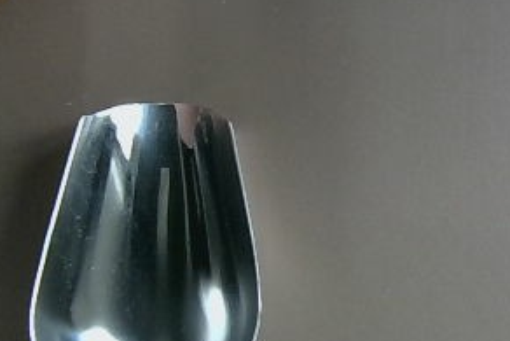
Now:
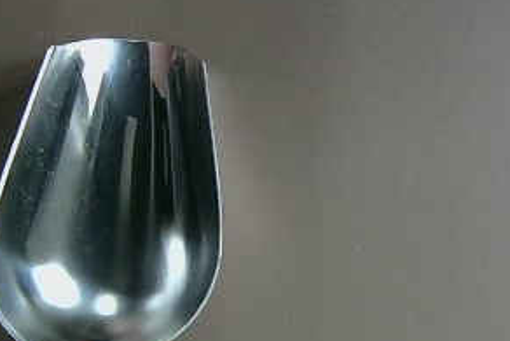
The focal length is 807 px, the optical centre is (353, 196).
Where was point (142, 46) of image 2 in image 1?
[169, 108]
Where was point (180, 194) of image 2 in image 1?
[216, 250]
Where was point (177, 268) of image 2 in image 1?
[217, 322]
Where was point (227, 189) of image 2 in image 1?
[259, 241]
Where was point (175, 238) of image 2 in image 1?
[213, 293]
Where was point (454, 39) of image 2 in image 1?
[468, 81]
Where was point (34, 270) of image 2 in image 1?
[80, 335]
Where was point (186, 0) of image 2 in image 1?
[207, 62]
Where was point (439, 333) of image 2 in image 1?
out of view
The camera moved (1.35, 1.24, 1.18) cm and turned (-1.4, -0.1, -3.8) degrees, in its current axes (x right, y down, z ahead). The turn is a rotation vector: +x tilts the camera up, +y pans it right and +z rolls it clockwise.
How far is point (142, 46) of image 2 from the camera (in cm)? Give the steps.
In image 1: (169, 108)
Lens distortion: small
Corrected for the turn = (169, 108) rotated by (1.4, 0.1, 3.8) degrees = (177, 76)
Disparity in x = 177 - 142 = 35 px
Pixels from centre = 177 - 353 = -176 px
Depth = (focal length × move right - pixels from centre × move ahead) / disparity = (807 × 1.35 - (-176) × 1.18) / 35 = (1089.45 - (-207.68)) / 35 = 1297.13 / 35 = 37.1 cm
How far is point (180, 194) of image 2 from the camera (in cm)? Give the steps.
In image 1: (216, 250)
Lens distortion: small
Corrected for the turn = (216, 250) rotated by (1.4, 0.1, 3.8) degrees = (215, 221)
Disparity in x = 215 - 180 = 35 px
Pixels from centre = 215 - 353 = -138 px
Depth = (focal length × move right - pixels from centre × move ahead) / disparity = (807 × 1.35 - (-138) × 1.18) / 35 = (1089.45 - (-162.84)) / 35 = 1252.29 / 35 = 35.8 cm
